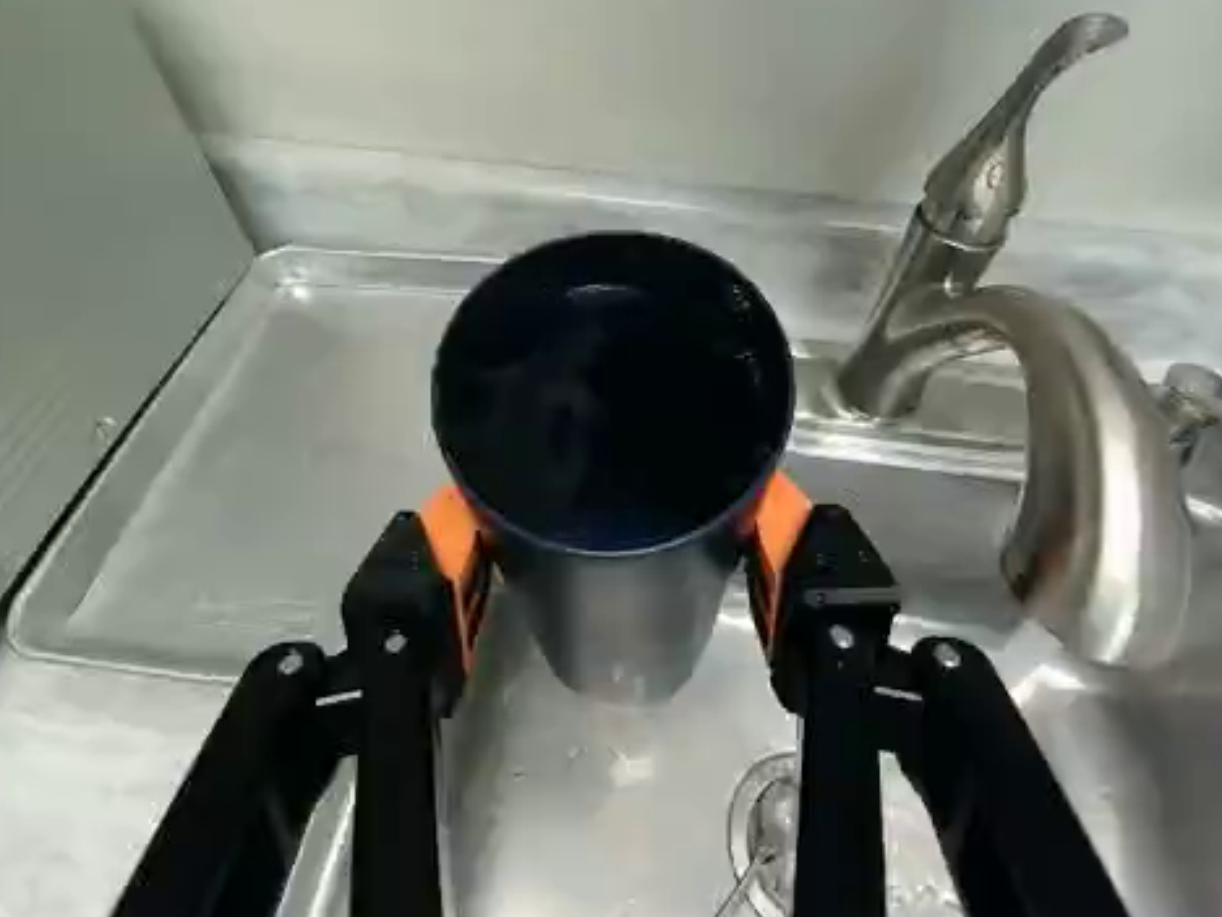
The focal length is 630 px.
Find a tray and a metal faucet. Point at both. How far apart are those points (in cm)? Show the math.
Tray: pixel (212, 544), depth ~ 37.3 cm
Metal faucet: pixel (1095, 557), depth ~ 18.2 cm
Gap in the image plane ~ 38.4 cm
Depth gap = 37.3 - 18.2 = 19.1 cm
Total distance = sqrt(gap in the image plane**2 + depth gap**2) = sqrt(38.4**2 + 19.1**2) = 42.9 cm
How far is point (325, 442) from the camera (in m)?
0.423
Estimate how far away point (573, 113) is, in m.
0.435
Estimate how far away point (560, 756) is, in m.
0.486
